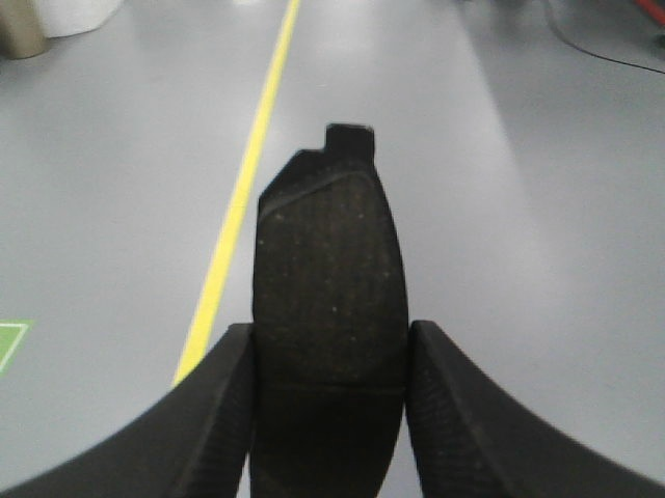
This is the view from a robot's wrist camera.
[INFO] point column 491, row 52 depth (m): 2.6
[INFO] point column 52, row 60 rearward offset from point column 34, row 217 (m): 1.0
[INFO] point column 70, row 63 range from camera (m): 2.8
